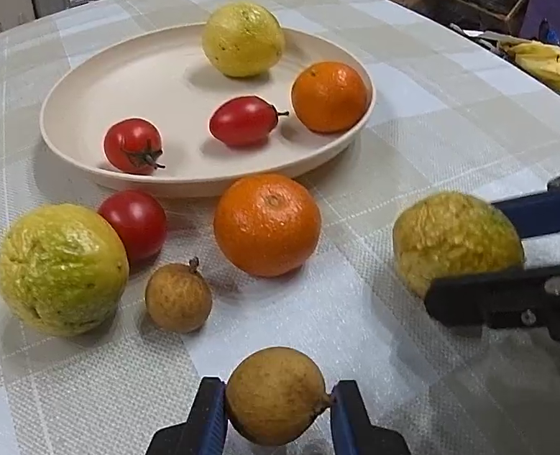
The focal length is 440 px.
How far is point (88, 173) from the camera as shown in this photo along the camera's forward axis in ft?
0.727

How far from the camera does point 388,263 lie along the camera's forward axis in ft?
0.712

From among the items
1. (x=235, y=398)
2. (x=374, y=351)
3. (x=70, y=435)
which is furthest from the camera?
(x=374, y=351)

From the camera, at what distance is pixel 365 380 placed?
0.172 meters

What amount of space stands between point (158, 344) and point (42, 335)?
0.192 feet

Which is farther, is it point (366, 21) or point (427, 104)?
point (366, 21)

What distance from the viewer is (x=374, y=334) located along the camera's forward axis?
0.616 ft

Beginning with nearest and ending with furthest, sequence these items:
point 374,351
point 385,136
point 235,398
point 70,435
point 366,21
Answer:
point 235,398 → point 70,435 → point 374,351 → point 385,136 → point 366,21

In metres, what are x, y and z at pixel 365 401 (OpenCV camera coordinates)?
(0.035, 0.069, 0.165)

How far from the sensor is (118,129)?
0.241 meters

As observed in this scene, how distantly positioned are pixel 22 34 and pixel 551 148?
2.007 feet

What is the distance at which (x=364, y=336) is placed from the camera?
0.187 meters

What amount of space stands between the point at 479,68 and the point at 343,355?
367mm

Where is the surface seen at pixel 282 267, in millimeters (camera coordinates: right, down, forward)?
(1, 18, 195)

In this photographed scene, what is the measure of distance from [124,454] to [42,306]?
65mm

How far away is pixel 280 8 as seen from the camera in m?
0.495

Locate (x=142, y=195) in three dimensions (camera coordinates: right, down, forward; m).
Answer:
(-0.066, -0.016, 0.206)

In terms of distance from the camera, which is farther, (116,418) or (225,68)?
(225,68)

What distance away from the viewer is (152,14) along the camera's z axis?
1.579 feet

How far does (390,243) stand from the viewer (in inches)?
8.92

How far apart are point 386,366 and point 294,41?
28.2 cm

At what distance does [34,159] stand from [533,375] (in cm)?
32.9
